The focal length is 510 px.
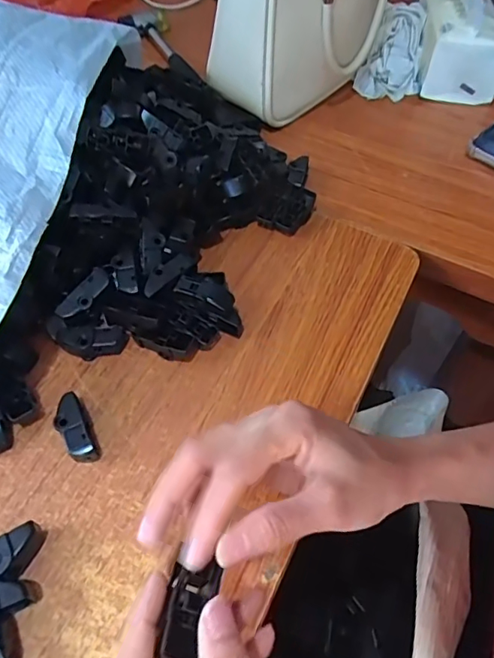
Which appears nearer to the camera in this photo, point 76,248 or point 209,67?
point 76,248

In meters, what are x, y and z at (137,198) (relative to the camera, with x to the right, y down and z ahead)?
(-0.085, -0.102, 0.405)

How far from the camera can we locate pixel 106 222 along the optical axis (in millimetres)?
375

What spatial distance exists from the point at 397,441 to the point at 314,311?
0.150 meters

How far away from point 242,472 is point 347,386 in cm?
16.2

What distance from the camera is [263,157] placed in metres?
0.483

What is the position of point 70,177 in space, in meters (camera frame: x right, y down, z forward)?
(-0.125, -0.109, 0.375)

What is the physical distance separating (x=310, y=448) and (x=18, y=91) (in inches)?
12.76

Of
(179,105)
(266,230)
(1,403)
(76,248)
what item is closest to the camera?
(1,403)

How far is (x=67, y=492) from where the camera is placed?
33.2 centimetres

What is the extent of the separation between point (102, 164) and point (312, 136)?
9.34 inches

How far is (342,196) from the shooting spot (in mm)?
485

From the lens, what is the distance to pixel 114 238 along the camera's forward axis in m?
0.387

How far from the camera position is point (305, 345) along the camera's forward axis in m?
0.391

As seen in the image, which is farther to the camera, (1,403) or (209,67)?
(209,67)

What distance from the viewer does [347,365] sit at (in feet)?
1.251

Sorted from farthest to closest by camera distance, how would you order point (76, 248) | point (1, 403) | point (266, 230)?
1. point (266, 230)
2. point (76, 248)
3. point (1, 403)

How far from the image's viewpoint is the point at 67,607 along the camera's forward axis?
29.8 centimetres

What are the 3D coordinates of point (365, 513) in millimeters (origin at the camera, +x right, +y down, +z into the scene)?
(57, 88, 243)

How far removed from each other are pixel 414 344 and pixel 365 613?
469 mm

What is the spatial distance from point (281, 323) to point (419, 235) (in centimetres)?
16.4

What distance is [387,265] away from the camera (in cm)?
43.5
